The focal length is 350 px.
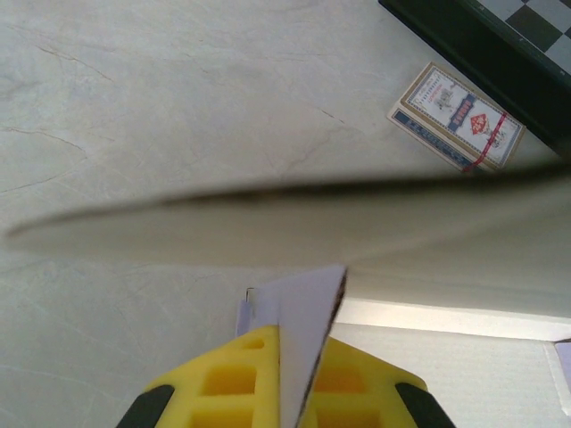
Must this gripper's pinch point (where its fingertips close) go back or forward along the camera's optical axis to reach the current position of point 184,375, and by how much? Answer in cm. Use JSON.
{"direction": "back", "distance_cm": 2.6}

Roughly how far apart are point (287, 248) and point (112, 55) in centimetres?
17.5

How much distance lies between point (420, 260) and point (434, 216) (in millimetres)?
36

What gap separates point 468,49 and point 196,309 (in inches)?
11.60

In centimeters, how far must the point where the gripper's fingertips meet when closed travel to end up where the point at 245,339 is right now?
1.5

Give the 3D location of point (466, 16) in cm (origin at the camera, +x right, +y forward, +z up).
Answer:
(14.9, 27.8, 15.9)

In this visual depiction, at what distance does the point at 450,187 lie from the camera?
24.8cm

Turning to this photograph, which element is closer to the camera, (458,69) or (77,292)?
(77,292)

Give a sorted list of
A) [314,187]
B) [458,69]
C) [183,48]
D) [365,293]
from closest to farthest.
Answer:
[365,293], [314,187], [183,48], [458,69]

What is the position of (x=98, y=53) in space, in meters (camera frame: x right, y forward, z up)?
(-0.122, 0.232, 0.108)

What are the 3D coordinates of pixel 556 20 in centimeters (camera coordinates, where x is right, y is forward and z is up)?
(22.9, 28.9, 16.1)

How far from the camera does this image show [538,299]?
22.6cm

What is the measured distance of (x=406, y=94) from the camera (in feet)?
0.824

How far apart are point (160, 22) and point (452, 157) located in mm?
234

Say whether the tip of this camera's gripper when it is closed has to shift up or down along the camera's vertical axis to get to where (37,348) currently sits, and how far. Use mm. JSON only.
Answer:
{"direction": "down", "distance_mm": 26}

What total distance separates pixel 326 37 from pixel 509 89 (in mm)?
157

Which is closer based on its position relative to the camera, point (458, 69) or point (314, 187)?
point (314, 187)

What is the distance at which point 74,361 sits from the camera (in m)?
0.160

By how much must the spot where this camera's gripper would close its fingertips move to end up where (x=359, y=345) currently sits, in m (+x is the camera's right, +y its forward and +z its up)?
(0.042, 0.099, -0.036)

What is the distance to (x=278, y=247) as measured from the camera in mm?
204

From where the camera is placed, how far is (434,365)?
195mm

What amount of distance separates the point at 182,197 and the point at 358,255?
0.360ft

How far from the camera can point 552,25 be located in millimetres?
285

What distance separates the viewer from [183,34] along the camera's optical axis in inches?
9.98

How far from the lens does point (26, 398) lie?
15.1 cm

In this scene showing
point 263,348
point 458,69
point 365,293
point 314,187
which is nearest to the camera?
point 263,348

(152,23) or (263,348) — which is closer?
(263,348)
